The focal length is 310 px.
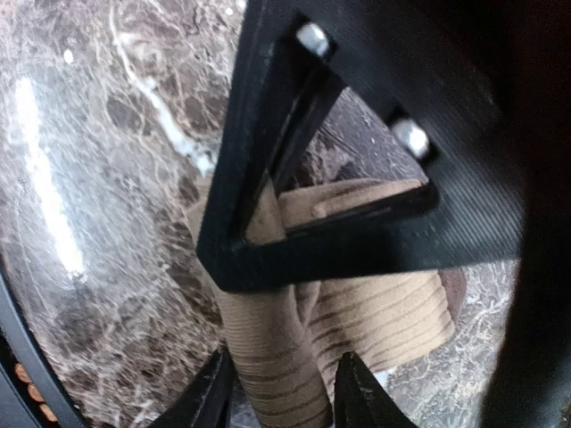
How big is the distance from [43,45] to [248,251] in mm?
85

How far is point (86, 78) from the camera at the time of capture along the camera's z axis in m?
0.069

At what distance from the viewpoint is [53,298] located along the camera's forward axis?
0.072m

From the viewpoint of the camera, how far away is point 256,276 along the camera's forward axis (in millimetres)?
66

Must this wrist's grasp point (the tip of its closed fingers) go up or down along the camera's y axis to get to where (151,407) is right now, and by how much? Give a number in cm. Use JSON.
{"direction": "down", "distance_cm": 3.7}

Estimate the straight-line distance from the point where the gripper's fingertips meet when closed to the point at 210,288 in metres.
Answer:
0.025

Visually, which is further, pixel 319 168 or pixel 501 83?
pixel 319 168

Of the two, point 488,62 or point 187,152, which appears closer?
point 488,62

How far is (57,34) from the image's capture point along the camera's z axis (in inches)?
2.48

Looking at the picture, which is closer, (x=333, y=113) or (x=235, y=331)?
(x=235, y=331)

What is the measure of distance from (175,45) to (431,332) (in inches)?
5.00

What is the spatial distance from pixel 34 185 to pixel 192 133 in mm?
49

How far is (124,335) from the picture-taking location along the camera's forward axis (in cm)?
8.1

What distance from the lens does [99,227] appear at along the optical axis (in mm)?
76

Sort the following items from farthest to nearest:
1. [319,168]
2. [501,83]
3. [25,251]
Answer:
[319,168] > [25,251] > [501,83]

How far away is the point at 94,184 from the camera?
0.074 meters

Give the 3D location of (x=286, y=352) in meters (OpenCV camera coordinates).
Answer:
(0.003, 0.035, 0.071)

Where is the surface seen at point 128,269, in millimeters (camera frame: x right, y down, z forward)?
(-43, 16, 81)

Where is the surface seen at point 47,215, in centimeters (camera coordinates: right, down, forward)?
(-6.4, 0.0, 7.0)

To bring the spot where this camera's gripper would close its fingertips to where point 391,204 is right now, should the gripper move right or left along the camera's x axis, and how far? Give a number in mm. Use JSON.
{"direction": "right", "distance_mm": 16}

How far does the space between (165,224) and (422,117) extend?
0.239 ft

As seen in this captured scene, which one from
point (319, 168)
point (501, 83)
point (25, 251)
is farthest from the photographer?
point (319, 168)

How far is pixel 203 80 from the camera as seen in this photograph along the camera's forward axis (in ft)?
0.272

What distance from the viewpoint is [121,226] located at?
7.9cm

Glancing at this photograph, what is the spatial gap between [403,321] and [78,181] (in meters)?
0.111

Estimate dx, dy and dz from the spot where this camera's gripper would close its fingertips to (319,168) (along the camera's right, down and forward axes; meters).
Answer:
(0.013, -0.046, 0.020)

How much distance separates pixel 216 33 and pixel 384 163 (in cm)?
7.6
